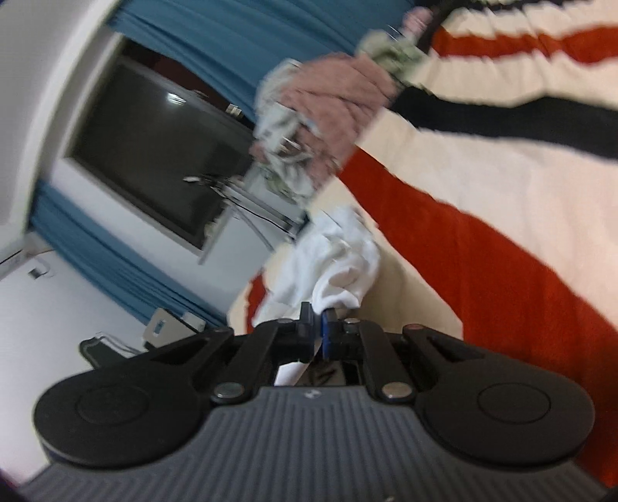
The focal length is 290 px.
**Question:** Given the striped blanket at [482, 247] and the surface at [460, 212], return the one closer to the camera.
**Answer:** The striped blanket at [482, 247].

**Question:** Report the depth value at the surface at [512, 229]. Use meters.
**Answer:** Roughly 0.216 meters.

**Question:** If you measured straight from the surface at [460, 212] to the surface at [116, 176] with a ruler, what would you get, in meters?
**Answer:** Roughly 2.280 meters.

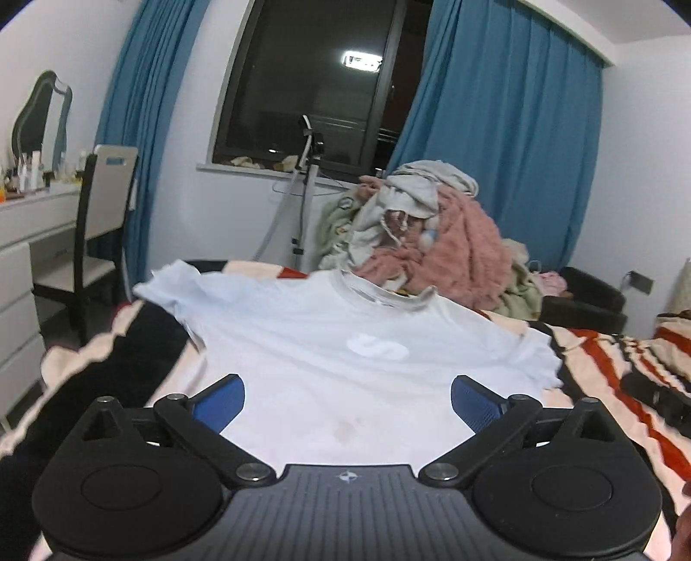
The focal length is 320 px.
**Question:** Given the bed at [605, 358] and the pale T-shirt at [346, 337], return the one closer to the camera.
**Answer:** The pale T-shirt.

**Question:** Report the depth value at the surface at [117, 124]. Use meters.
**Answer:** Roughly 1.280 meters.

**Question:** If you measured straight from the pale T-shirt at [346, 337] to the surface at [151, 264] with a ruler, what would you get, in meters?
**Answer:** Roughly 1.712 meters.

